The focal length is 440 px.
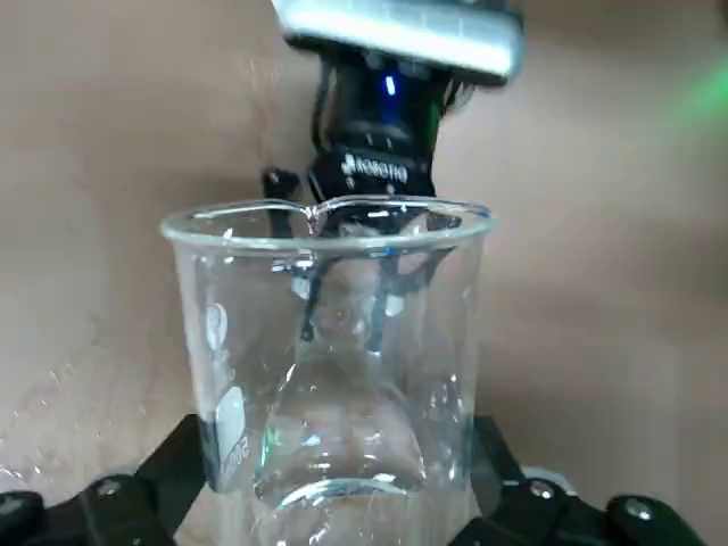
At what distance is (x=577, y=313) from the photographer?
44.5 centimetres

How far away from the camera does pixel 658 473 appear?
1.428 feet

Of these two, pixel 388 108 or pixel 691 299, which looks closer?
pixel 388 108

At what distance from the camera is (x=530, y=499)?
9.3cm

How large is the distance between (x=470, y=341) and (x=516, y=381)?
0.124m

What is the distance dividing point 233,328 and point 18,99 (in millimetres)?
359

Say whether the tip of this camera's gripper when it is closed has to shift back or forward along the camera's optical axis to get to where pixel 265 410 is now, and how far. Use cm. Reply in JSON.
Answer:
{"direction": "forward", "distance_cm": 5.0}

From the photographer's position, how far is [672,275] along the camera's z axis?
1.532 feet

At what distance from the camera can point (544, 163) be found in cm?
46.1

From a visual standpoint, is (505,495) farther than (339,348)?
No

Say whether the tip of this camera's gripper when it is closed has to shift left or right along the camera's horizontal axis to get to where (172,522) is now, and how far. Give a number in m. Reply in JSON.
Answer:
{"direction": "left", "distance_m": 0.042}

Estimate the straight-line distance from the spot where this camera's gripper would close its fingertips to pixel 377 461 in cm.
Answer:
7.1

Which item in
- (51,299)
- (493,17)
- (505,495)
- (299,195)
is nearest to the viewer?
(505,495)

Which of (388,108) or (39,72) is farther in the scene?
(39,72)

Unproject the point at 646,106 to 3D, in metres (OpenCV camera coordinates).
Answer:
(0.314, -0.194, 0.490)

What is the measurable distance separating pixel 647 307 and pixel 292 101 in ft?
1.375

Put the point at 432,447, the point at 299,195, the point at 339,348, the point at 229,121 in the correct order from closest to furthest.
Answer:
1. the point at 339,348
2. the point at 432,447
3. the point at 299,195
4. the point at 229,121

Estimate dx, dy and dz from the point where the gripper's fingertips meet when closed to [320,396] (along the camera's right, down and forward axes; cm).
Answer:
(-1.4, 0.7, 6.2)

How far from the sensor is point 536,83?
47.2cm

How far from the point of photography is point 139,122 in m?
0.404

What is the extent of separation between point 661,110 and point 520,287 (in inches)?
10.69

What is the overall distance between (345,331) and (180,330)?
0.217 metres

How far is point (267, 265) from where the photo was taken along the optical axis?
20.9cm

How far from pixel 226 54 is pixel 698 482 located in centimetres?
63.3

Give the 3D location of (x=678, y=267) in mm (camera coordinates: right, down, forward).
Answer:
(335, -12, 469)

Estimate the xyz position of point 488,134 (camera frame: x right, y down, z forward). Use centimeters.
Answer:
(12.7, -15.0, 45.6)

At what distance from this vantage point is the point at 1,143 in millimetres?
384
